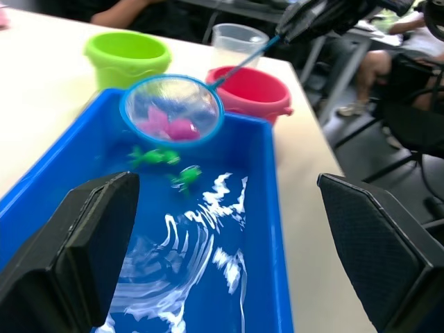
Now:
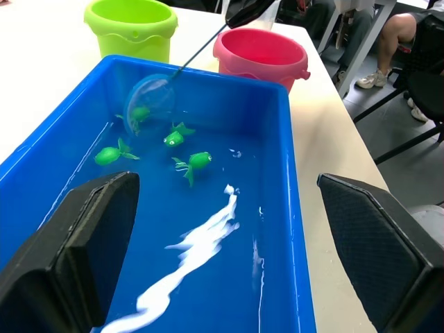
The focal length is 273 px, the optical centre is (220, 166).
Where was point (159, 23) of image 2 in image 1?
[154, 59]
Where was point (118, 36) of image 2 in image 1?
[117, 70]
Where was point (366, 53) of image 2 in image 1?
[345, 84]
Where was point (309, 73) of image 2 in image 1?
[291, 110]
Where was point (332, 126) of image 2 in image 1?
[313, 156]
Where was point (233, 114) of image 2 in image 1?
[222, 146]
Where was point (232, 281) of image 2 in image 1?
[219, 305]
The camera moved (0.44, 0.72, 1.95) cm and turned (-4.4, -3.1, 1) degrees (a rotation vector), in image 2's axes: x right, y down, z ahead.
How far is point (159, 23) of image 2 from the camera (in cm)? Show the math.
Match in image 1: (154, 59)
Lens distortion: small
With the camera's turn undone = (154, 59) rotated by (4.4, 3.1, -1) degrees = (165, 37)
Parallax in y = 37 - 23 = 14 px
Pixels from centre = 37 - 166 = -129 px
Depth = (focal length * move down - pixels from centre * move ahead) / parallax = (273 * 0.72 - (-129) * 1.95) / 14 = (196.56 - (-251.55)) / 14 = 448.11 / 14 = 32.0 cm
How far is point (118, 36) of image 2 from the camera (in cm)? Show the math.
Match in image 1: (117, 70)
Lens distortion: small
With the camera's turn undone = (117, 70) rotated by (4.4, 3.1, -1) degrees = (129, 50)
Parallax in y = 50 - 36 = 14 px
Pixels from centre = 50 - 166 = -116 px
Depth = (focal length * move down - pixels from centre * move ahead) / parallax = (273 * 0.72 - (-116) * 1.95) / 14 = (196.56 - (-226.2)) / 14 = 422.76 / 14 = 30.2 cm
